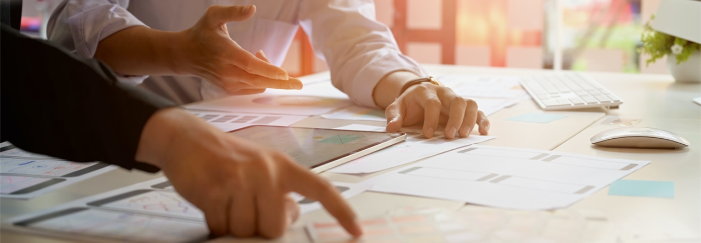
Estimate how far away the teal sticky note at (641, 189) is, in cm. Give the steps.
Edge pixels: (609, 187), (674, 190)
Real size ≈ 7.3 cm
Size in the image = √((674 - 609)² + (190 - 187)²) = 65 px
Focal length ≈ 560 px
Distance from the camera = focal length × real size / size in the image = 560 × 7.3 / 65 = 62.9 cm
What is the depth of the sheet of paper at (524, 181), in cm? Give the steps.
Edge pixels: (366, 181), (648, 161)
Real size ≈ 33.5 cm
Size in the image = √((648 - 366)² + (181 - 161)²) = 283 px
Distance from the camera = focal length × real size / size in the image = 560 × 33.5 / 283 = 66.3 cm
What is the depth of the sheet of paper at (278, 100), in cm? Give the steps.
Edge pixels: (184, 107), (331, 84)
Real size ≈ 34.6 cm
Size in the image = √((331 - 184)² + (107 - 84)²) = 149 px
Distance from the camera = focal length × real size / size in the image = 560 × 34.6 / 149 = 130.0 cm
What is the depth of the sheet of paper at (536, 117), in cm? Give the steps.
Edge pixels: (509, 118), (563, 118)
Real size ≈ 10.4 cm
Size in the image = 563 - 509 = 54 px
Distance from the camera = focal length × real size / size in the image = 560 × 10.4 / 54 = 107.9 cm
